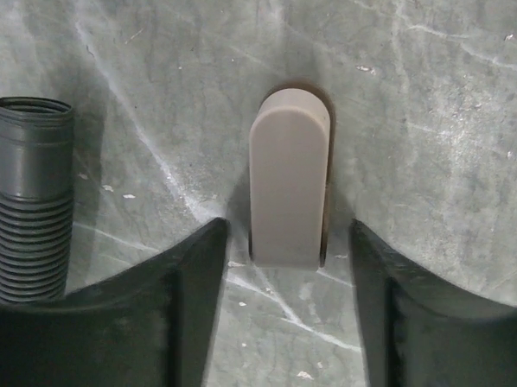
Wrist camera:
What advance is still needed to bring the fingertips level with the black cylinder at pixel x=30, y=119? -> About 0.7cm
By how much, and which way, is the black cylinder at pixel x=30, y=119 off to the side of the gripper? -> 8.0cm to the left
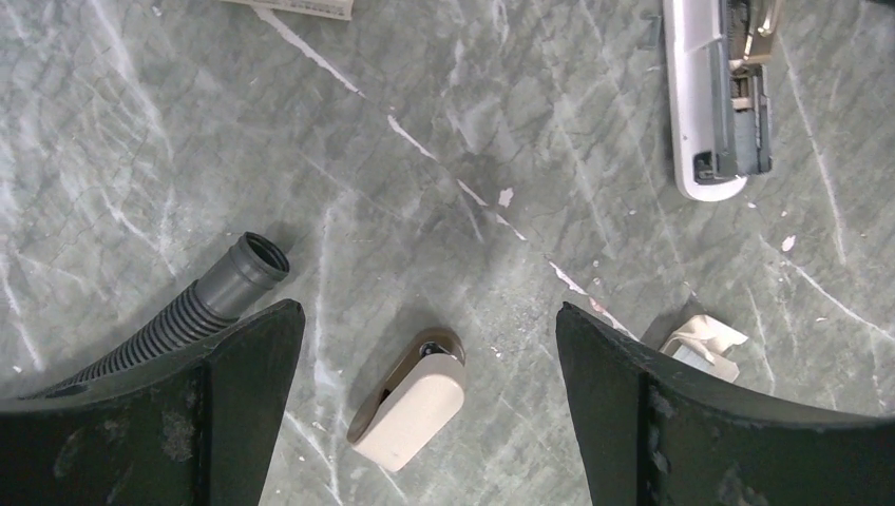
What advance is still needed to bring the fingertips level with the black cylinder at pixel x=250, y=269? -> About 2.9cm
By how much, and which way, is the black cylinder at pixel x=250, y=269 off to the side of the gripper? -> 7.3cm to the left
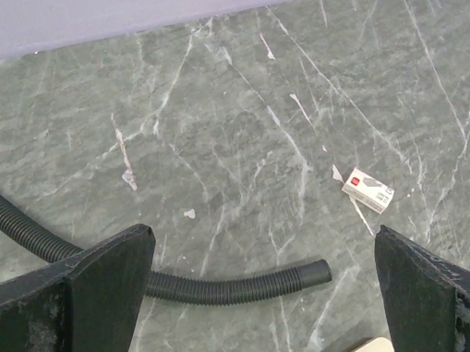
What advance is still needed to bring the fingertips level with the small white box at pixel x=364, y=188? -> About 20.7cm
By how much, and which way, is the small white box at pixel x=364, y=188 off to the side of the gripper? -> 10.3cm to the right
